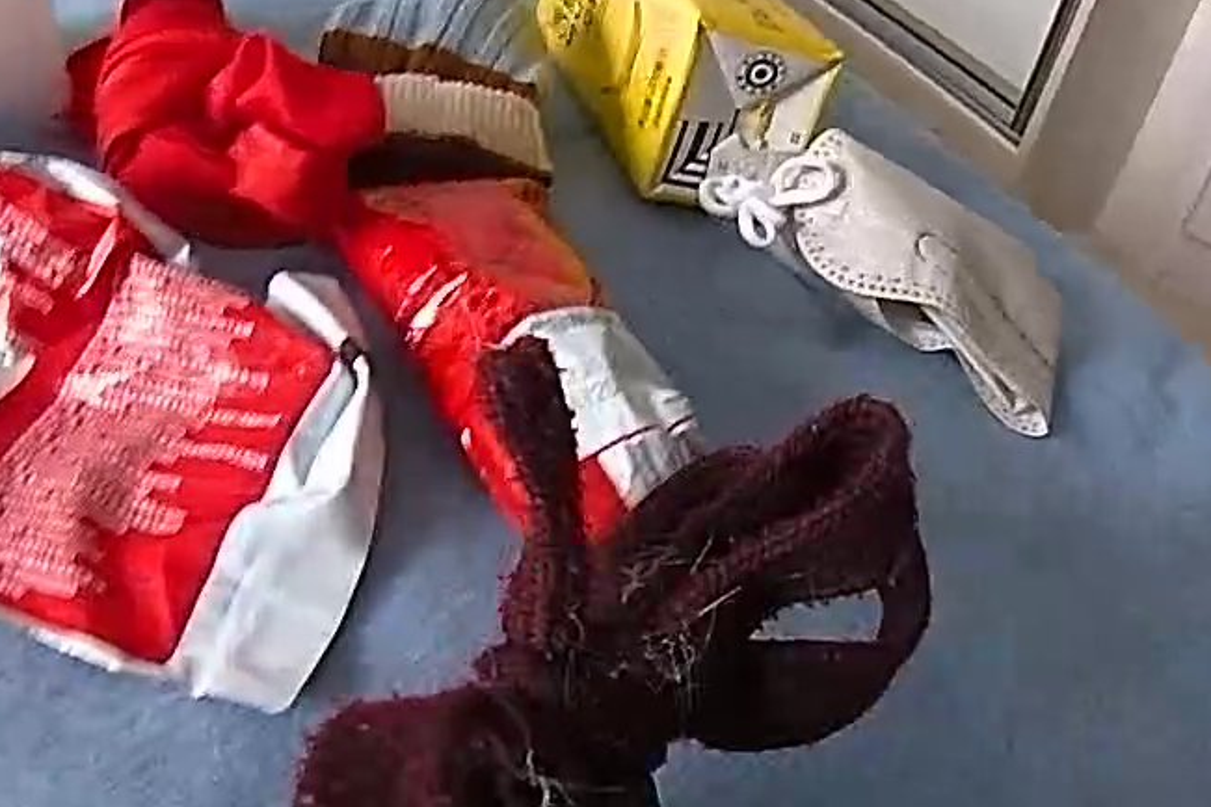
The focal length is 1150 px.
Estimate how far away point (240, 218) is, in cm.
21.1
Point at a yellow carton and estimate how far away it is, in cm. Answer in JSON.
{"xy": [676, 45], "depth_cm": 24.0}
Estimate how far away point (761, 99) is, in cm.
24.7
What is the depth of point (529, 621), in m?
0.119
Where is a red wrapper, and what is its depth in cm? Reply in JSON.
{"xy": [469, 264], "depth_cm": 19.3}
